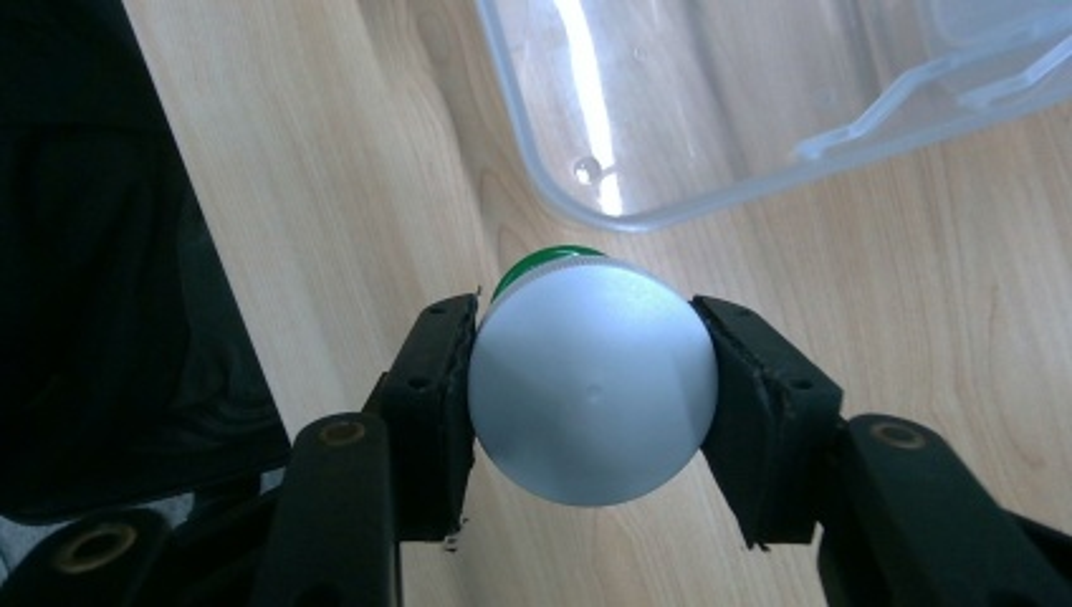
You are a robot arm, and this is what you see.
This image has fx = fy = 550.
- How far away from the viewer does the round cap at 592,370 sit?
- It's 84 mm away.
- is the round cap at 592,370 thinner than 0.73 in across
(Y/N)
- N
